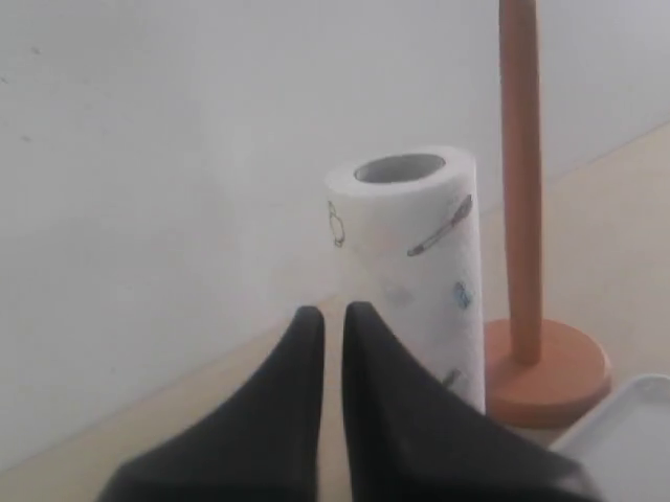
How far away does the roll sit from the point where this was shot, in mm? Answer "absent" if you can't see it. 239
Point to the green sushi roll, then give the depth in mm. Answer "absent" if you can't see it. absent
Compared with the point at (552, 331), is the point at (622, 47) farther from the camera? Yes.
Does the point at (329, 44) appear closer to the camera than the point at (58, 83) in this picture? No.
